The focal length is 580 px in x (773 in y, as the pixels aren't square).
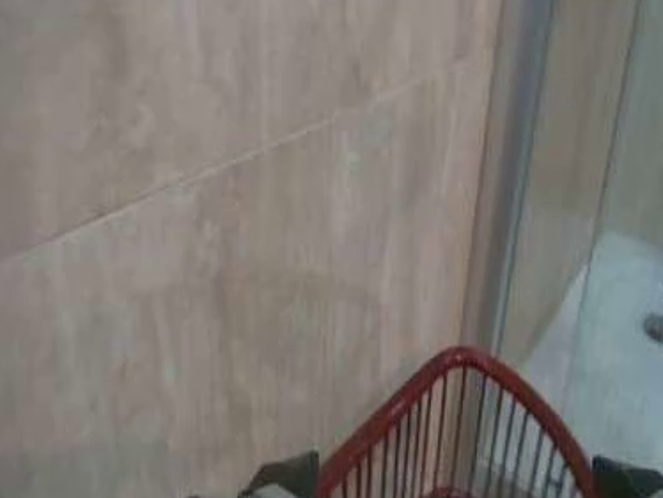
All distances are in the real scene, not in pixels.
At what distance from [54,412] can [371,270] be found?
0.840ft

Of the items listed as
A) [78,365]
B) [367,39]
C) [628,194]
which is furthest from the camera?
[628,194]

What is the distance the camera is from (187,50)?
11.15 inches

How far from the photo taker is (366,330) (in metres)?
0.49

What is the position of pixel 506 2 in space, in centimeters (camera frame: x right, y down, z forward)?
(16.9, -17.9, 54.2)

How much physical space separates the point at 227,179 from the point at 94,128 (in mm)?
78

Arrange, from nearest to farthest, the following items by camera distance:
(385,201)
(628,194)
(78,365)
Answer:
1. (78,365)
2. (385,201)
3. (628,194)

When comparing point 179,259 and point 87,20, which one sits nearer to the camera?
point 87,20

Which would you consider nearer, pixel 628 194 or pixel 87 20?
pixel 87 20

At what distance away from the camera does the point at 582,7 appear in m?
0.52

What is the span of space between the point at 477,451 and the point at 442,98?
0.38 m

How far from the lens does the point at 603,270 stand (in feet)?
1.86

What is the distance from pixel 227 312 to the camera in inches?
13.83

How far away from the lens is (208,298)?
0.34 metres

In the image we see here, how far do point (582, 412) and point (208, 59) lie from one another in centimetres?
51.5

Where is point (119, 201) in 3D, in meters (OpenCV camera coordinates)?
(-0.092, -0.016, 0.277)

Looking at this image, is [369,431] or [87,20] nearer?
[87,20]

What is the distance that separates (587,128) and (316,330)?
31.6 centimetres

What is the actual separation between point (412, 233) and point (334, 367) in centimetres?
12.1

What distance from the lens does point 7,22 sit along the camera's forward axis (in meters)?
0.22

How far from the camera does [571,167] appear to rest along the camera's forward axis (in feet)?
1.84

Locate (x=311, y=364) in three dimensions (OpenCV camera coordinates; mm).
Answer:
(-13, 64, 437)

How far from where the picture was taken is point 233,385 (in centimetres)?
37.3
